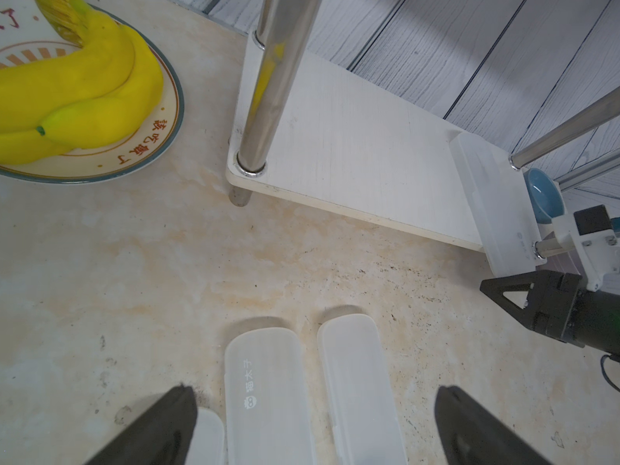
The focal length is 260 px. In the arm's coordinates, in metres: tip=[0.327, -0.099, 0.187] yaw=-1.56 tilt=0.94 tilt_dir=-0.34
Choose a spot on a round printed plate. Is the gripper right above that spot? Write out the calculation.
Round printed plate: at (15, 29)
Where the gripper would land: (230, 374)
Offset right in the image: about -0.225 m
Offset up in the image: about 0.278 m
Image right, in the arm's axes = (cos(yaw), sin(yaw)) = (cos(-1.56), sin(-1.56)) = (0.011, -1.000)
Image up, in the arm's axes = (-sin(yaw), cos(yaw)) = (1.000, 0.011)
Move = offset right * image right + offset up * image up = -0.225 * (0.011, -1.000) + 0.278 * (1.000, 0.011) = (0.276, 0.228) m
New position = tip + move = (0.327, -0.099) + (0.276, 0.228) = (0.603, 0.129) m
Distance to move = sqrt(0.276^2 + 0.228^2) = 0.358 m
Lined up (within 0.02 m)? 0.358 >= 0.02, so no
